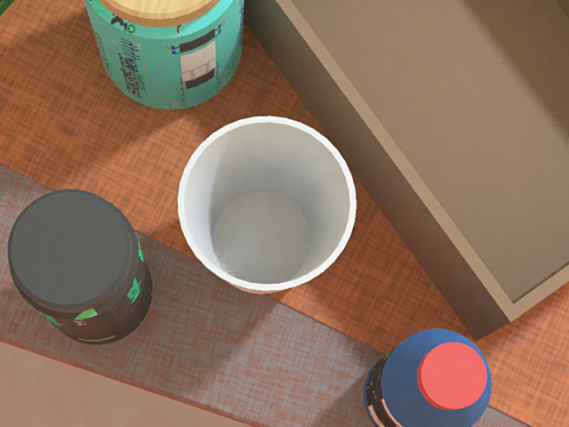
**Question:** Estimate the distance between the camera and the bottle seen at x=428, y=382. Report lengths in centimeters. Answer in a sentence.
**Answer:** Looking through the camera, the bottle seen at x=428, y=382 is about 55.9 centimeters away.

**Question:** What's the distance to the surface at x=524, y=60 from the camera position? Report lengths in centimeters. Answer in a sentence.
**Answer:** The camera is separated from the surface at x=524, y=60 by 73.8 centimeters.

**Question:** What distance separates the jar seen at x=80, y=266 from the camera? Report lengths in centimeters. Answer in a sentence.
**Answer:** The distance from the camera to the jar seen at x=80, y=266 comes out to 56.6 centimeters.

